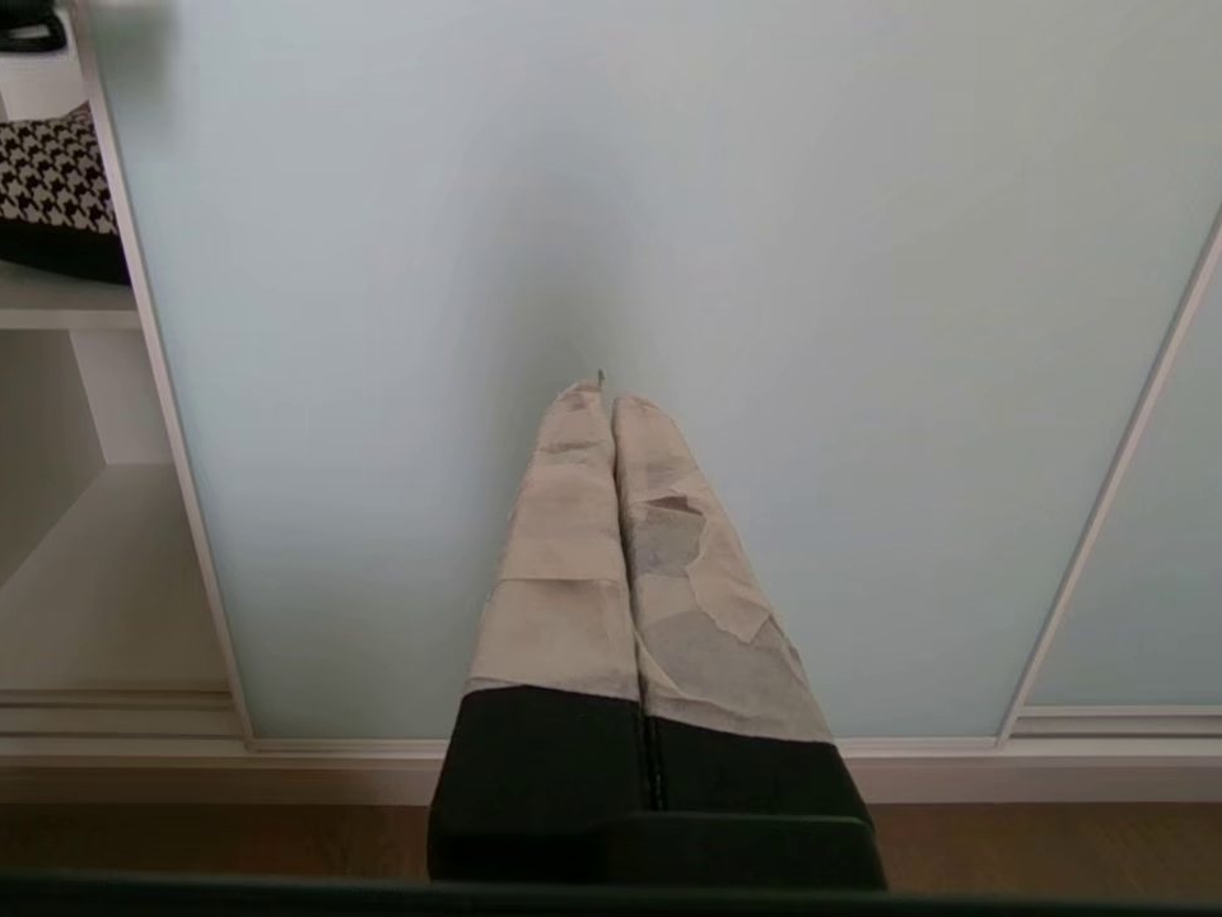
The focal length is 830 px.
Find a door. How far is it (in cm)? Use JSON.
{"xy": [602, 191], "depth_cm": 57.0}
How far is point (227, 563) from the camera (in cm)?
73.3
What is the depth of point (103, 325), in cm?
70.9
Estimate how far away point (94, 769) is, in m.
0.864
